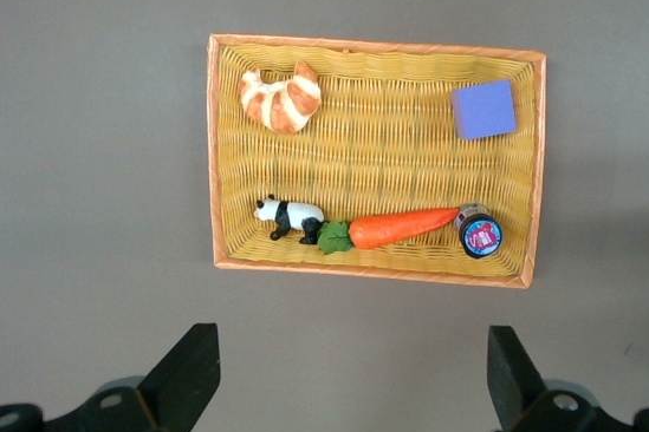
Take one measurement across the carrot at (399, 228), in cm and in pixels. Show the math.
Physical size: about 12.9 cm
Edge pixels: (349, 235), (448, 222)
Size in the image = sqrt((448 - 349)^2 + (235 - 222)^2) = 100 px
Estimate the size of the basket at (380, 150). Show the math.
Physical size: about 39.6 cm
Edge pixels: (208, 151), (541, 169)
Size in the image = sqrt((541 - 208)^2 + (169 - 151)^2) = 333 px
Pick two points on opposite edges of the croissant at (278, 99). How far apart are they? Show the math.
Physical size: about 9.6 cm
Edge pixels: (242, 105), (319, 93)
Size in the image = sqrt((319 - 242)^2 + (105 - 93)^2) = 78 px
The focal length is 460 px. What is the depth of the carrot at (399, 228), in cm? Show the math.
Depth = focal length * physical size / size in the image = 460 * 12.9 / 100 = 59.3 cm
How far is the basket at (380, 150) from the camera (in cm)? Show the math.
Depth = focal length * physical size / size in the image = 460 * 39.6 / 333 = 54.7 cm
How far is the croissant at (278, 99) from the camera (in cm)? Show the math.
Depth = focal length * physical size / size in the image = 460 * 9.6 / 78 = 56.6 cm
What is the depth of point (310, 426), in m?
0.66
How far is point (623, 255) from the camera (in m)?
0.62
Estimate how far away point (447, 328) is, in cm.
63.8
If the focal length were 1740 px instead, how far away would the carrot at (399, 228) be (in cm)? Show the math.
Depth = focal length * physical size / size in the image = 1740 * 12.9 / 100 = 224.5 cm
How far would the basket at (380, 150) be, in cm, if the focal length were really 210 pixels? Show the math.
Depth = focal length * physical size / size in the image = 210 * 39.6 / 333 = 25.0 cm
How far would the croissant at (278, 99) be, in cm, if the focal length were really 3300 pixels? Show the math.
Depth = focal length * physical size / size in the image = 3300 * 9.6 / 78 = 406.2 cm
